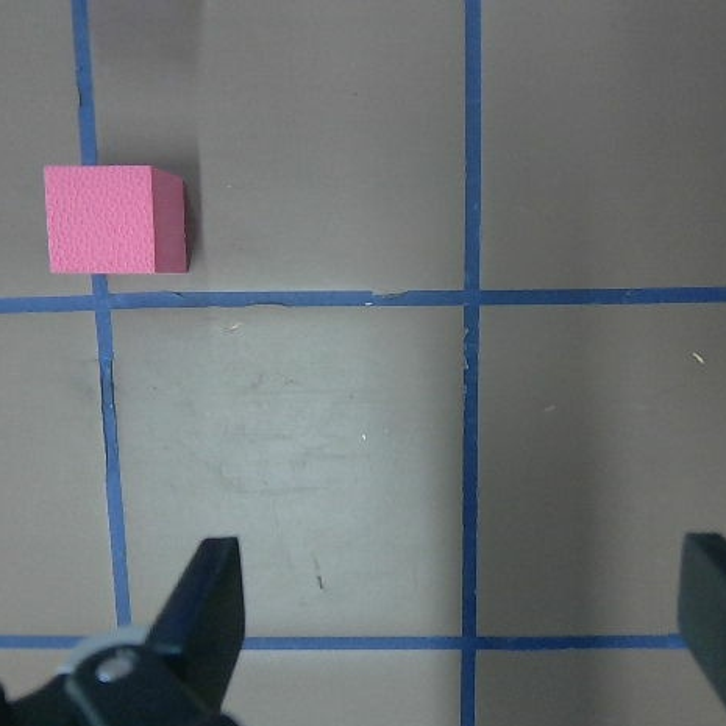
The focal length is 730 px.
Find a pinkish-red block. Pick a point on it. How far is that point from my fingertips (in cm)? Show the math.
Where the fingertips would meet: at (460, 549), depth ≈ 15.9 cm
Pinkish-red block: at (116, 217), depth ≈ 40.8 cm
Ahead = object depth - fingertip depth = 40.8 - 15.9 = 24.9 cm
Right of the fingertips ≈ -17.4 cm
Down from the fingertips ≈ -12.5 cm
Distance = sqrt(ahead^2 + right^2 + down^2) = sqrt(24.9^2 + (-17.4)^2 + (-12.5)^2) = 32.8 cm
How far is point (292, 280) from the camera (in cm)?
47.1
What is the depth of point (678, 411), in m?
0.481
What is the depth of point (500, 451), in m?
0.487
